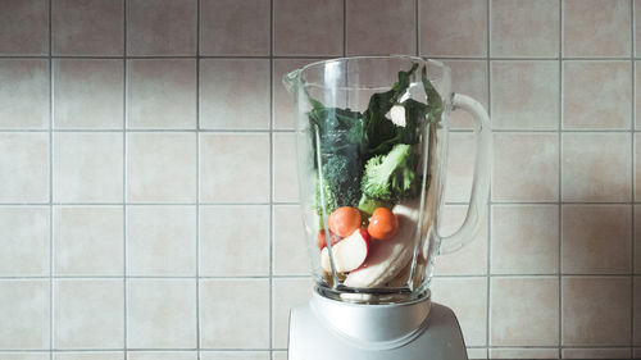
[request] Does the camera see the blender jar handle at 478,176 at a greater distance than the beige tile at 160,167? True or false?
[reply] False
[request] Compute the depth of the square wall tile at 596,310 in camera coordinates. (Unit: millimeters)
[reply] Around 1073 mm
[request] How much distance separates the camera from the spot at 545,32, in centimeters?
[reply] Around 106.1 cm
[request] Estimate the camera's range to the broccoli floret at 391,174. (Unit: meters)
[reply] Around 0.759 m
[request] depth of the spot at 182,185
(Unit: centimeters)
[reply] Around 105.9 cm
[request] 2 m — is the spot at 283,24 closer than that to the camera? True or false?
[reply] True
